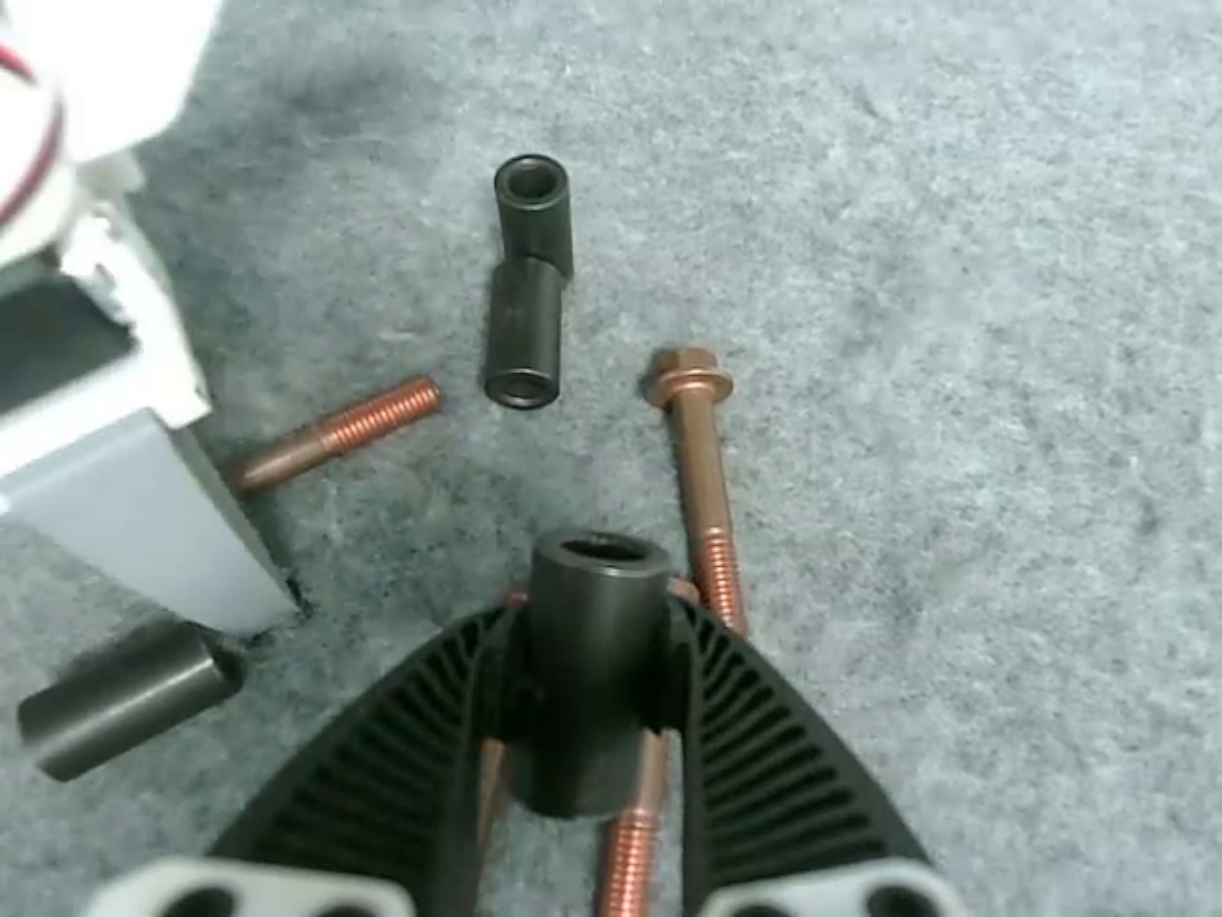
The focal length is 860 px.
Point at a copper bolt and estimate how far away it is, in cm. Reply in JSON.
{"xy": [690, 383], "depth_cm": 20.1}
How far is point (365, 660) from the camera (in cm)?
17.6
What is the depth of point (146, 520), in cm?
13.2
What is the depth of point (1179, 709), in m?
0.181
